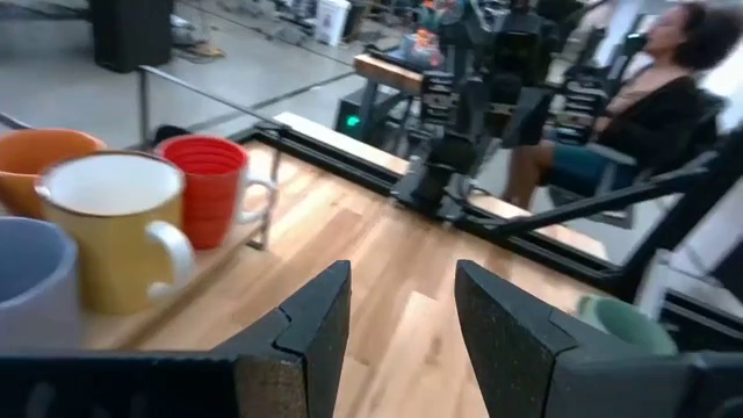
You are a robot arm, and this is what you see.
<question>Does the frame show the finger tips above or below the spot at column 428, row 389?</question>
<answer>above</answer>
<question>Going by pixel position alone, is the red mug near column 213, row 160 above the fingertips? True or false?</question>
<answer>true</answer>
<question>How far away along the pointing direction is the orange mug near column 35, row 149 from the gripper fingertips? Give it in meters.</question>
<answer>0.254 m</answer>
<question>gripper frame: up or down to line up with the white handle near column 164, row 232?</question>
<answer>down</answer>
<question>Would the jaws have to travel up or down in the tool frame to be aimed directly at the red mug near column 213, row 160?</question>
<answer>down</answer>
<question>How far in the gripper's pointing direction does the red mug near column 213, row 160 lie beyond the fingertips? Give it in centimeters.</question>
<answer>31.4 cm</answer>
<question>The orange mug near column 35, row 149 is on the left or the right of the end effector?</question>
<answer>left</answer>
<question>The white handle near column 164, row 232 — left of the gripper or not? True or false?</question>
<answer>true</answer>
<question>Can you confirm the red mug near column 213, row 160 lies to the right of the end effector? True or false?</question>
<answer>false</answer>
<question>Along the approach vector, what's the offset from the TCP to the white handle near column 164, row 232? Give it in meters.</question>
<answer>0.159 m</answer>
